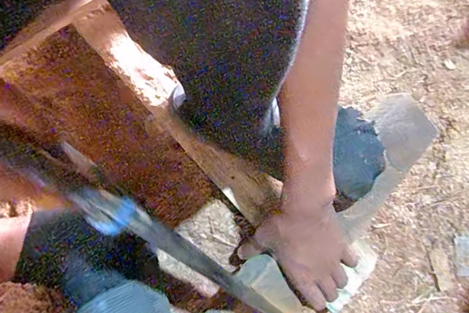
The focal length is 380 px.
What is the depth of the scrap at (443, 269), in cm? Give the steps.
Opposite edges: (435, 247), (448, 290)
Actual size ≈ 5.9 cm
Size in the image = √((448 - 435)² + (290 - 247)²) = 45 px
Depth = focal length × actual size / size in the image = 380 × 5.9 / 45 = 49.8 cm
